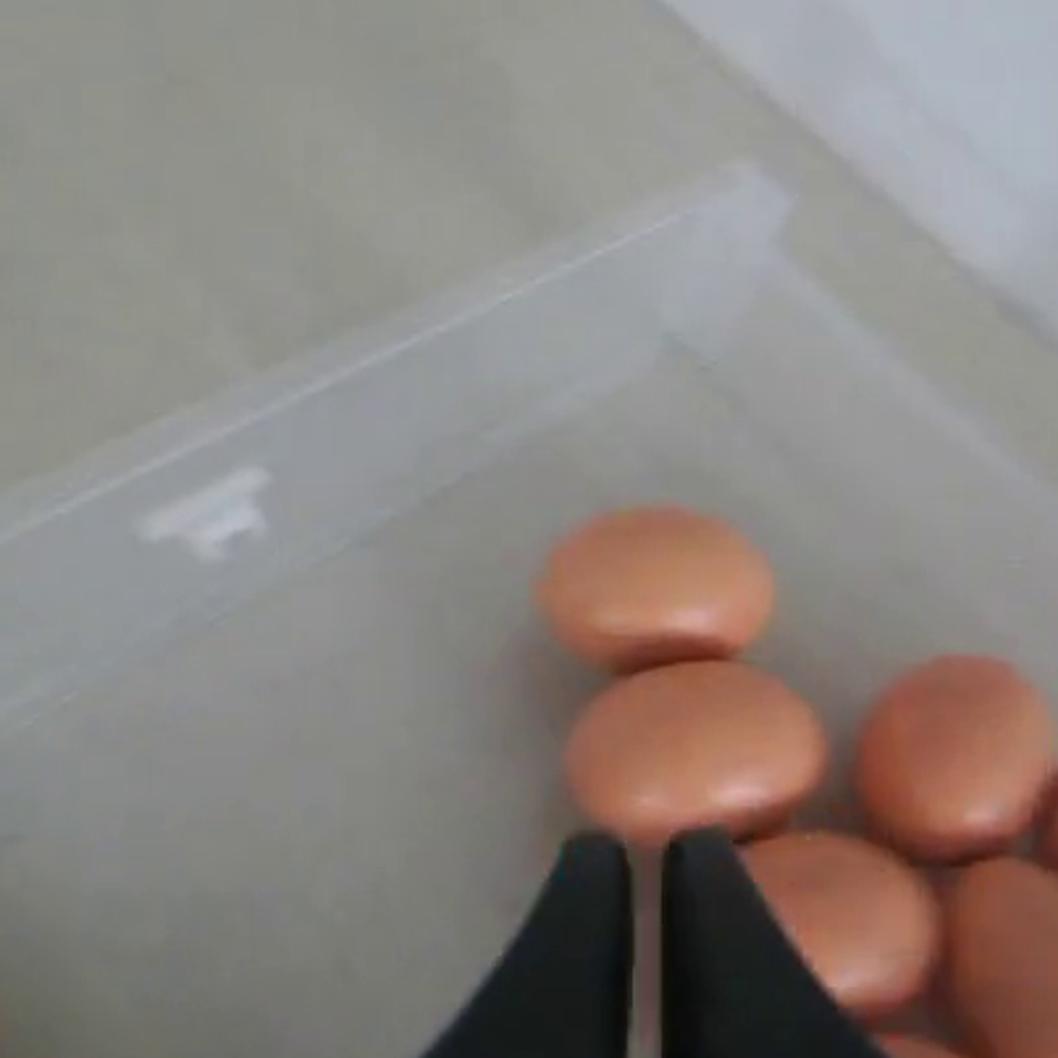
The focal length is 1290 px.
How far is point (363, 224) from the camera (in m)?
0.397
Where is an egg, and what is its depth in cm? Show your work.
Position in the image: (694, 744)
Opposite edges: (562, 763), (823, 737)
Apparent size = √((823 - 562)² + (763 - 737)²) = 262 px
Physical size ≈ 5.6 cm
Depth = focal length × physical size / apparent size = 1290 × 5.6 / 262 = 27.6 cm
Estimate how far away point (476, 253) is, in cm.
40.3
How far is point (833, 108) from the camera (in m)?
0.477
